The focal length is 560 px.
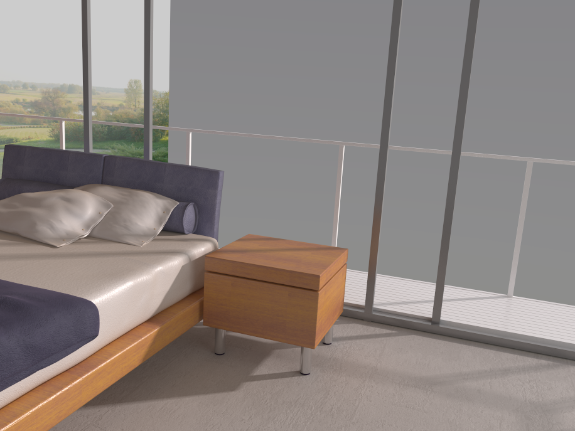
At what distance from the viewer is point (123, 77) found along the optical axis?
22428 millimetres

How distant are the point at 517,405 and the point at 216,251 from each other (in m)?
1.69

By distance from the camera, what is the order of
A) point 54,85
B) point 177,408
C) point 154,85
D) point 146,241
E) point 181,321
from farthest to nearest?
point 154,85, point 54,85, point 146,241, point 181,321, point 177,408

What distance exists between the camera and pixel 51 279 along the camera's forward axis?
239cm

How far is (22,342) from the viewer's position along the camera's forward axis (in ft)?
6.05

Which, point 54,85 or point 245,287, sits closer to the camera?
point 245,287

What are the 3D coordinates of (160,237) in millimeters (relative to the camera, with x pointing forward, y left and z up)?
(3162, 723, -125)

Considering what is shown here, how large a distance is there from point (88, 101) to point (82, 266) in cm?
189

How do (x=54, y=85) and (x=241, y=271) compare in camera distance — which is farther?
(x=54, y=85)

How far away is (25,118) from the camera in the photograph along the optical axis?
20.9 metres

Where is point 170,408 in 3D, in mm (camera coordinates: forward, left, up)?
(2493, 525, -867)

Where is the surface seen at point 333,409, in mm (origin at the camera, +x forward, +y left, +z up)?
(2564, -212, -897)

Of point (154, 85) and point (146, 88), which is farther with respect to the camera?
point (154, 85)

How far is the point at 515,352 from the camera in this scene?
330 cm

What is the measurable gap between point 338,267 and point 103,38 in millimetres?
21380

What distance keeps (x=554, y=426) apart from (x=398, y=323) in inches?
45.9

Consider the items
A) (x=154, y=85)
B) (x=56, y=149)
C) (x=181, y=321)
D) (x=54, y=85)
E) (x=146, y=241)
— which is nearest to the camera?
(x=181, y=321)

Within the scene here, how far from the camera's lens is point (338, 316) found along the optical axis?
3167 millimetres

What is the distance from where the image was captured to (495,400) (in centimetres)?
274

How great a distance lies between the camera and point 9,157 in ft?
12.7

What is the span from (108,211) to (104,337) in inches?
40.8

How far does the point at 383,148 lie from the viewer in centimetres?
339

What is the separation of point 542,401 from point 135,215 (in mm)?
2344
